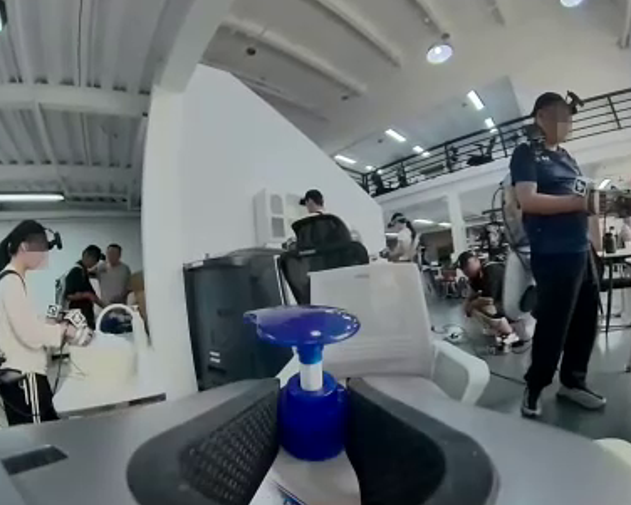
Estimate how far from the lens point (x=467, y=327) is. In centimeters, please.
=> 279.2 centimeters.
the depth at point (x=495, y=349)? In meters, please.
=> 1.836 meters.
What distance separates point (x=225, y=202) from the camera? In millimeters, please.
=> 2684 millimeters.
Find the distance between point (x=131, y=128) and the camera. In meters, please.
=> 2.273 meters.
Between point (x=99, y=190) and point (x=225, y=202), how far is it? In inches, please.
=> 99.5 inches.
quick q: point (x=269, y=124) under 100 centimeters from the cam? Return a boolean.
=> False
